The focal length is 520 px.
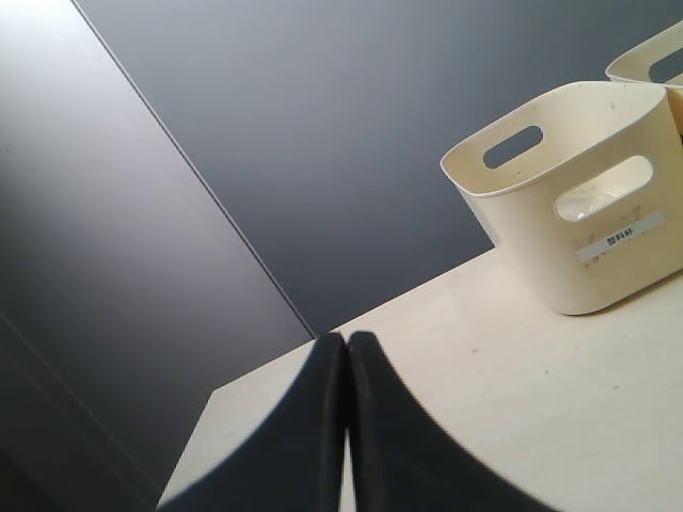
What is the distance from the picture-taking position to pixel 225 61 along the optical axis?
2.865 ft

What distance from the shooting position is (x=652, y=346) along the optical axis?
16.45 inches

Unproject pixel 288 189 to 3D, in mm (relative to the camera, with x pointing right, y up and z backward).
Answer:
(-92, 78, -948)

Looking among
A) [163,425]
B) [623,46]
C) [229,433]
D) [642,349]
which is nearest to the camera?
[642,349]

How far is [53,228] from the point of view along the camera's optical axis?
3.419 ft

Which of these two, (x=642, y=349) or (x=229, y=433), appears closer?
(x=642, y=349)

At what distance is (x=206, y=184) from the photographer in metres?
0.96

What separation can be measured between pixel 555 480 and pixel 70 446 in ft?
3.86

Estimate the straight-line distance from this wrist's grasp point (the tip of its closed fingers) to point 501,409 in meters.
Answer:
0.37

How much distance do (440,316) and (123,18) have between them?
0.69 metres

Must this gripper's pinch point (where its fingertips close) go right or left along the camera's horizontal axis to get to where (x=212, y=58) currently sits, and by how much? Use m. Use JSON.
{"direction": "left", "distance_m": 0.211}

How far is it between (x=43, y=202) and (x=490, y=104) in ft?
2.78

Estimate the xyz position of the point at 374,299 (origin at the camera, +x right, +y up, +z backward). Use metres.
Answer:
(0.067, -0.130, -1.018)

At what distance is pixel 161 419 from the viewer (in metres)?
1.21

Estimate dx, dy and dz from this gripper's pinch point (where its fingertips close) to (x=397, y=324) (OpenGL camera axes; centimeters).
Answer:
(7.2, -8.6, -55.1)

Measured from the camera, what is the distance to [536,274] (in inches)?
19.45

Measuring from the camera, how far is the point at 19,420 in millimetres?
1153

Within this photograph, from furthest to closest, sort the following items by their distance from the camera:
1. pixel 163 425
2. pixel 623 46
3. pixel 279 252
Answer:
pixel 163 425 → pixel 279 252 → pixel 623 46

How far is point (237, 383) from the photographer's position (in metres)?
0.79

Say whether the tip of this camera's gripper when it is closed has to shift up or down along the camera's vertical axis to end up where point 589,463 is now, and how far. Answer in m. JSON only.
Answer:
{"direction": "down", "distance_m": 0.124}

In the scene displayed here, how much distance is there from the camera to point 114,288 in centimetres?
109.0

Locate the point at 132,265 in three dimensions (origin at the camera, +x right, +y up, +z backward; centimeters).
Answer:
(-41.9, -6.6, -107.0)

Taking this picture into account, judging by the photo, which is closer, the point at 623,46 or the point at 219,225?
the point at 623,46

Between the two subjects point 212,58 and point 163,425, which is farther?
point 163,425

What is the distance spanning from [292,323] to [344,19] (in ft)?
1.88

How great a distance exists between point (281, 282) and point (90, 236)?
0.39m

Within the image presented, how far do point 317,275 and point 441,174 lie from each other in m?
0.30
